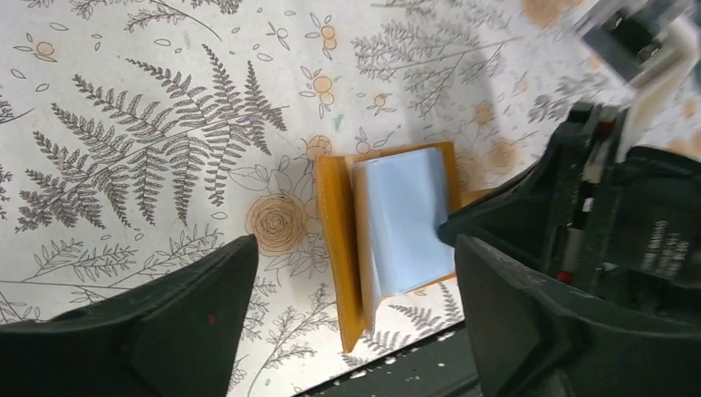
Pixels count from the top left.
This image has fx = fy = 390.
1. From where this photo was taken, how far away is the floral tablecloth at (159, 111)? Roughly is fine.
About 235 millimeters
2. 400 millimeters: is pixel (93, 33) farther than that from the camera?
No
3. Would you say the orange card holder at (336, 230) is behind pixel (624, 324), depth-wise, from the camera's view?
Yes
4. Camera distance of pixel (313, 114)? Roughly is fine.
About 264 millimeters
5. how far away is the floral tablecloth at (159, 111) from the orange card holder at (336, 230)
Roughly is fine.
About 127 millimeters
